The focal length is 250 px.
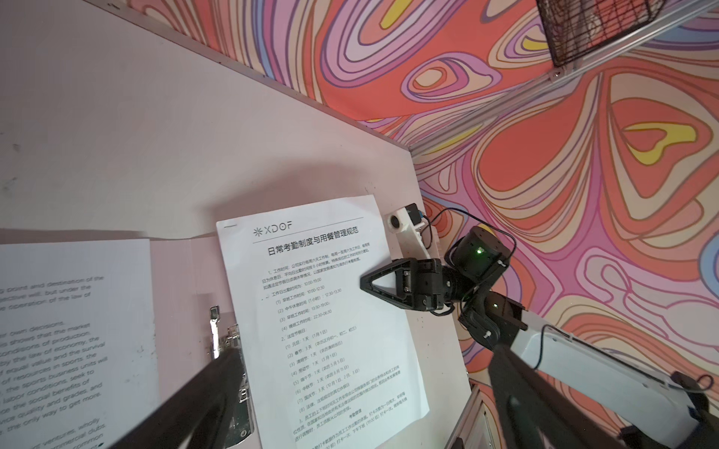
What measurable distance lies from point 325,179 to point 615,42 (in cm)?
72.5

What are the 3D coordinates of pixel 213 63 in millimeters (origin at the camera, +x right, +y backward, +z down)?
(-212, -358, -210)

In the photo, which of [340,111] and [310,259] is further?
[340,111]

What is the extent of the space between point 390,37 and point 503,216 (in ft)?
1.763

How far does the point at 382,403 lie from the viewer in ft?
1.079

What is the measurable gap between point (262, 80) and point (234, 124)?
0.128 m

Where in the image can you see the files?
[58, 330]

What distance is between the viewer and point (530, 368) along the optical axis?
81mm

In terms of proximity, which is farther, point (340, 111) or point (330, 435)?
point (340, 111)

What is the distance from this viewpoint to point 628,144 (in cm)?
57.1

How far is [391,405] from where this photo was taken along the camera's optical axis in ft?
1.095

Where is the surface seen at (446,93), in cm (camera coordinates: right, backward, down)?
(22.0, -65.0, -30.7)

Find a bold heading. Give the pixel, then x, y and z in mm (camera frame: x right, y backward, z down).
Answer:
(313,242), at (-61, -318, 26)

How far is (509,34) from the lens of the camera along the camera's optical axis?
0.513 metres

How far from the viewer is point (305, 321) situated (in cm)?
30.1

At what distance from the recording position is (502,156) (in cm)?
72.9

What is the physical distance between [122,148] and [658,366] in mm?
989

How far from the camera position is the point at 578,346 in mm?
335

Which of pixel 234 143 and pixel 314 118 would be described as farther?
pixel 314 118
